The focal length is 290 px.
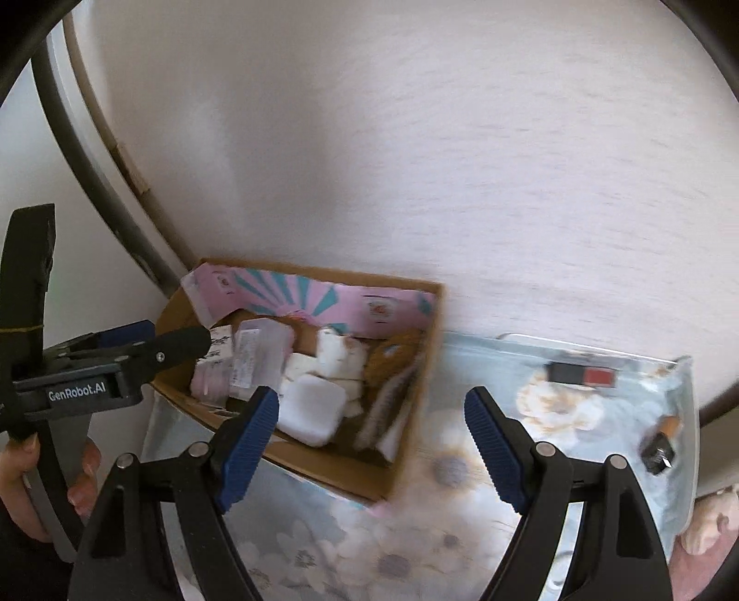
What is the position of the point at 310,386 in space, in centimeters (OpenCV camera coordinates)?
(-5.3, 6.8, 25.9)

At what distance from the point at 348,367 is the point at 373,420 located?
0.061 m

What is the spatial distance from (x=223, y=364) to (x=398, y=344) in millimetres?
186

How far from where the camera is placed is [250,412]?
8.6cm

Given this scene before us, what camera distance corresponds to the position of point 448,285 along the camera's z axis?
0.237 meters

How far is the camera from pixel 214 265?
0.285m

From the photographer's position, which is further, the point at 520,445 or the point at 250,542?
the point at 250,542

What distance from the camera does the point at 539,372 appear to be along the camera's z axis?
262mm

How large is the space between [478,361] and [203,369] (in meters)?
0.300

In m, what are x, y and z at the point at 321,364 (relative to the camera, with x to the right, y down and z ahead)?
(-0.044, 0.049, 0.274)

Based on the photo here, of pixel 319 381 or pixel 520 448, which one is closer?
pixel 520 448

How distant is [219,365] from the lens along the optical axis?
0.898ft

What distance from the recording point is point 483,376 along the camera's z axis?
0.279 meters

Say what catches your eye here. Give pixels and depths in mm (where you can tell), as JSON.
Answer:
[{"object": "black-and-red lipstick-shaped tube", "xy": [582, 375], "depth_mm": 239}, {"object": "flowered cloth", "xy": [439, 532]}]

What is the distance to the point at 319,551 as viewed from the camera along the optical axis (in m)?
0.197

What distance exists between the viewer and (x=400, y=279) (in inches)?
9.37

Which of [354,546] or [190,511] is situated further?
[354,546]

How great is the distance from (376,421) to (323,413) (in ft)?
0.156
